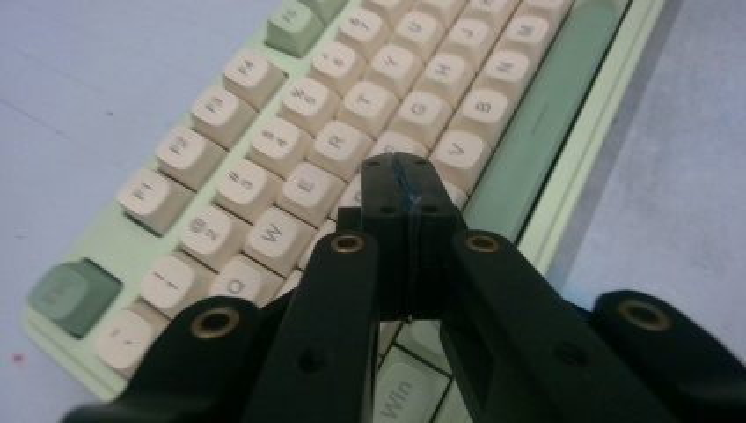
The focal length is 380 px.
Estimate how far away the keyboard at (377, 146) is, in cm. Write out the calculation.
Actual size ≈ 20.2 cm
Endpoints: (84, 233), (632, 71)
Size in the image = √((632 − 84)² + (233 − 71)²) = 571 px
Distance = focal length × actual size / size in the image = 380 × 20.2 / 571 = 13.4 cm
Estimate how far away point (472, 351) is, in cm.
7.6
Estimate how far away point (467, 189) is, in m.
0.12
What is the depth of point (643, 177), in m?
0.14
